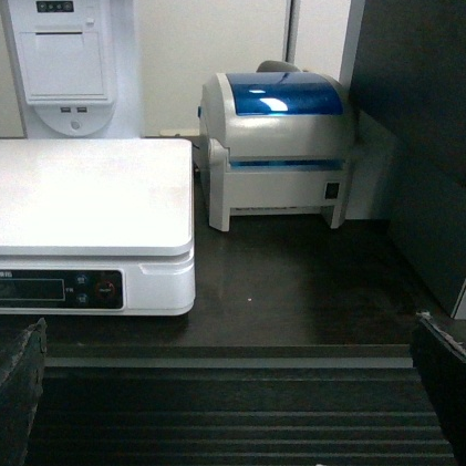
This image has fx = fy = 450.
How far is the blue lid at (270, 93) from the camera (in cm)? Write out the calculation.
Actual span ≈ 12.2 cm
Opposite edges: (233, 93), (337, 93)
Span in pixels = 337 − 233 = 104 px
Distance from the camera = focal length × actual span / span in pixels = 450 × 12.2 / 104 = 52.8 cm
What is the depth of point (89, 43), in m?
0.588
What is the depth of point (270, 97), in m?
0.514
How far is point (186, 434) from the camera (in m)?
0.448
